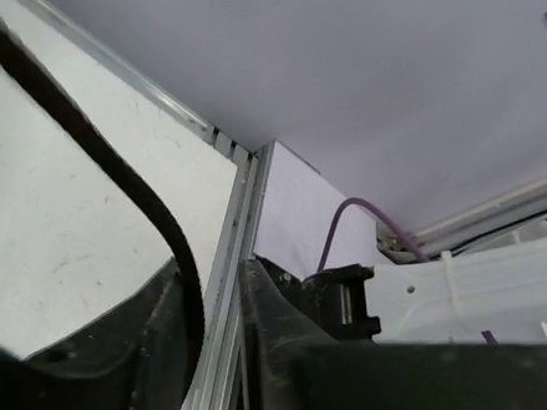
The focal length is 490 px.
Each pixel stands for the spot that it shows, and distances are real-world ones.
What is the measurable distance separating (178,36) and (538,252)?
42.6 centimetres

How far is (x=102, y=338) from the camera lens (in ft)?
0.270

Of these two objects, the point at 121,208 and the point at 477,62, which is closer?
the point at 121,208

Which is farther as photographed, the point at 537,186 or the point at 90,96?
the point at 537,186

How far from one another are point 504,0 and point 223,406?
1.572ft

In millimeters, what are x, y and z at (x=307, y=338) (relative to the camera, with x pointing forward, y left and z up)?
(85, -6, -23)

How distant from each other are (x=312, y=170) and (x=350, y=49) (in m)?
0.200

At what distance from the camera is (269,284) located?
0.119 m

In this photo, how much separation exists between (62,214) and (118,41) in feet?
0.848

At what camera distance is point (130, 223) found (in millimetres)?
455

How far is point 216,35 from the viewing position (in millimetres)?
559

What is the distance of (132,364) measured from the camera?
70 millimetres

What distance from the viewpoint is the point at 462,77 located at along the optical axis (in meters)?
0.577

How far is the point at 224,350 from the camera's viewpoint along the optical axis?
0.474 meters

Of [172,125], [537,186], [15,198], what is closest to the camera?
[15,198]

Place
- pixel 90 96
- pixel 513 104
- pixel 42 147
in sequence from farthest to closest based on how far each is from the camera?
pixel 513 104 > pixel 90 96 > pixel 42 147

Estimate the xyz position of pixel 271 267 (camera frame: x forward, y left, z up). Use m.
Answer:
(0.563, 0.004, -0.072)

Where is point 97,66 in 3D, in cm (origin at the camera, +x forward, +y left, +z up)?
(50.9, 18.7, 14.7)

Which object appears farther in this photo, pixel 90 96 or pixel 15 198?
pixel 90 96

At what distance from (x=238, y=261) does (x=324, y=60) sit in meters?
0.253

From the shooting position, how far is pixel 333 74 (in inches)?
23.32

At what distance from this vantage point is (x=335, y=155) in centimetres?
69.3

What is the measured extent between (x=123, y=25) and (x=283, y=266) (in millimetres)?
335
